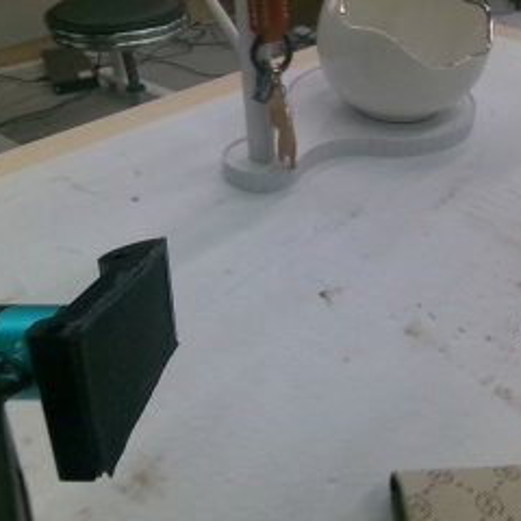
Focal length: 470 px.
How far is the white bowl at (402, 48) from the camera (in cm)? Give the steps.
Physical span ≈ 12.1 cm
Opposite edges: (322, 60), (485, 60)
Span in pixels = 485 − 322 = 163 px
Depth = focal length × physical span / span in pixels = 470 × 12.1 / 163 = 34.9 cm
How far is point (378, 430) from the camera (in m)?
0.200
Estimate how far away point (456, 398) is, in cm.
21.3
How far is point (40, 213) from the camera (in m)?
0.307
